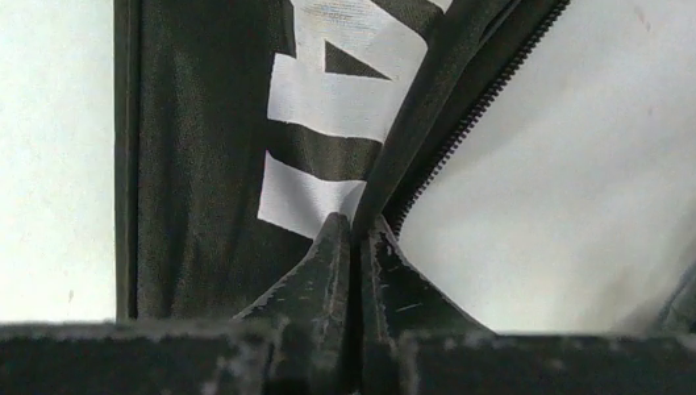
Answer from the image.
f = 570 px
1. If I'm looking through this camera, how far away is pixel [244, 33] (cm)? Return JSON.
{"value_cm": 13.8}
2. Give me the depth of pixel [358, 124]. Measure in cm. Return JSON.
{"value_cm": 14.1}
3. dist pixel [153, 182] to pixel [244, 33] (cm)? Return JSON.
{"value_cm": 4.5}
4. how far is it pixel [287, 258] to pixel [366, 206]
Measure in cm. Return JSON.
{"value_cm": 2.7}
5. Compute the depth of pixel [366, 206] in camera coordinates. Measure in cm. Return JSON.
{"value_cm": 13.9}
